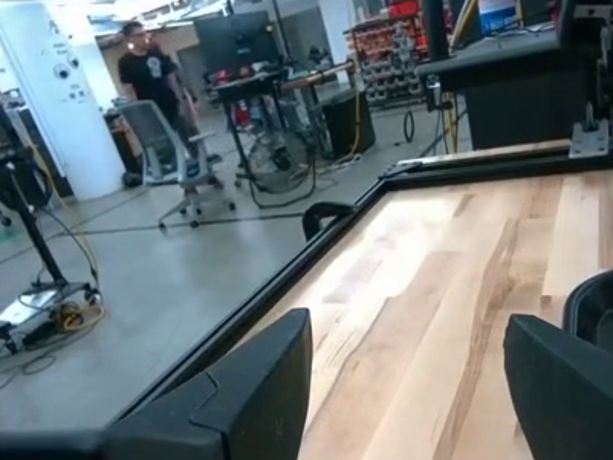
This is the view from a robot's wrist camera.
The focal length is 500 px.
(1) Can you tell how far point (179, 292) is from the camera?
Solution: 9.4 feet
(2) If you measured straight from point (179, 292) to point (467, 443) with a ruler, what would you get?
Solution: 8.9 feet
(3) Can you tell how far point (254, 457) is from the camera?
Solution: 0.2 feet
